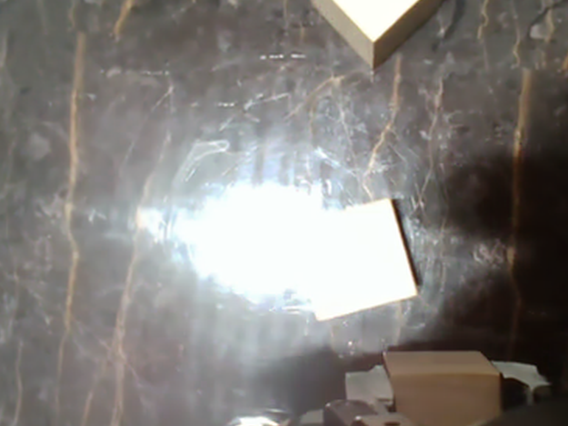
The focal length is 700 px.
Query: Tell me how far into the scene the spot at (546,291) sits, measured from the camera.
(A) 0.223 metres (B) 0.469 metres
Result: (A) 0.223 metres
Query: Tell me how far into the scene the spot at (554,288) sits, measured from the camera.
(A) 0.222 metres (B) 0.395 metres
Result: (A) 0.222 metres
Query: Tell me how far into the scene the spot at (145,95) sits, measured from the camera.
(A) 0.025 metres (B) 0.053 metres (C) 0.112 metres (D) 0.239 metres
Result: (D) 0.239 metres
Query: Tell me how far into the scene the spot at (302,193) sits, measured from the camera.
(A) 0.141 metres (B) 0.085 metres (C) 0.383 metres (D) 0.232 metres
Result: (D) 0.232 metres
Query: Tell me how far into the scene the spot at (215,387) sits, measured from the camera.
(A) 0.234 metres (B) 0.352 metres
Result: (A) 0.234 metres
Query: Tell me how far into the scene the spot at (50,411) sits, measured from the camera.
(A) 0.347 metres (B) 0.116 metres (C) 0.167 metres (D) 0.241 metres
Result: (D) 0.241 metres
